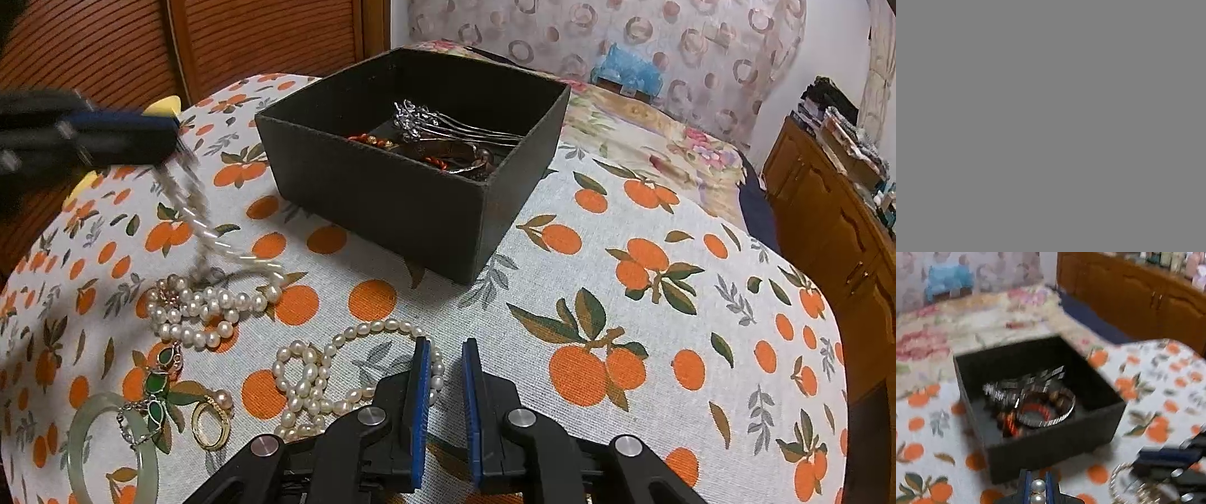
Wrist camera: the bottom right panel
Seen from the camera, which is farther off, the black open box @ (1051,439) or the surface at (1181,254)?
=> The surface at (1181,254)
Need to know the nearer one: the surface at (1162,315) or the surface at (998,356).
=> The surface at (998,356)
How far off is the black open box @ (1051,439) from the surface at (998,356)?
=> 12 cm
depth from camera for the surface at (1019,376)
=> 30 cm
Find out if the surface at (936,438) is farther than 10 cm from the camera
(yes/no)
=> Yes
